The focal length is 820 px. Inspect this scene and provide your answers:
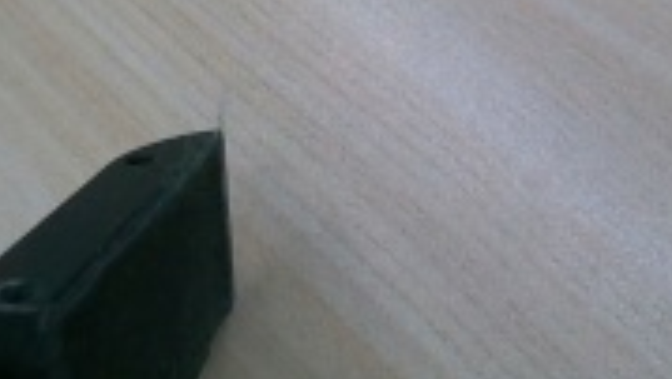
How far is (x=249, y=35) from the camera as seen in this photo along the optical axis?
12.4 centimetres

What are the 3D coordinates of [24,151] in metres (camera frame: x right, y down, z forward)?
(-0.042, -0.006, 0.121)

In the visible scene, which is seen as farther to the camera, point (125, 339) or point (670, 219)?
point (670, 219)

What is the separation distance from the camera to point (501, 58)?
0.12 metres

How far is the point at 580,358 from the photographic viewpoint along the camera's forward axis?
9.7 cm

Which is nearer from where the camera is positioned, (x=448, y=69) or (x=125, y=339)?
(x=125, y=339)

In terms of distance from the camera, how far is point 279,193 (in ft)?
0.37

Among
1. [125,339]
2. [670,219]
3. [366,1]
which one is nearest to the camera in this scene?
[125,339]

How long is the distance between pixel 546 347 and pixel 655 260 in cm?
1.8

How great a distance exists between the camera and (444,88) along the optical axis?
11.5 centimetres

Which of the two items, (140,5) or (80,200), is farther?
(140,5)

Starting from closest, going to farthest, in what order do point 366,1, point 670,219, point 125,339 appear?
point 125,339, point 670,219, point 366,1

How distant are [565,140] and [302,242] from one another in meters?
0.04

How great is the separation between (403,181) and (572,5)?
3.8 cm

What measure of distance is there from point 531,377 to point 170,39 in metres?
0.07

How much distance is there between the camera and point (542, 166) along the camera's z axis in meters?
0.11

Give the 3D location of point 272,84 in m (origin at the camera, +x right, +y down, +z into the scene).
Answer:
(-0.009, -0.015, 0.120)

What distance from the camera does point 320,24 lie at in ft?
0.40

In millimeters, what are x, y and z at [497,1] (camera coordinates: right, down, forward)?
(24, -28, 120)

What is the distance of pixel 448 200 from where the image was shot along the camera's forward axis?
0.11 metres

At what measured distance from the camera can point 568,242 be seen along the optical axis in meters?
0.10

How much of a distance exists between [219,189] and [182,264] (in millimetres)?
11

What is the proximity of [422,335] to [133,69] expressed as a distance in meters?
0.06
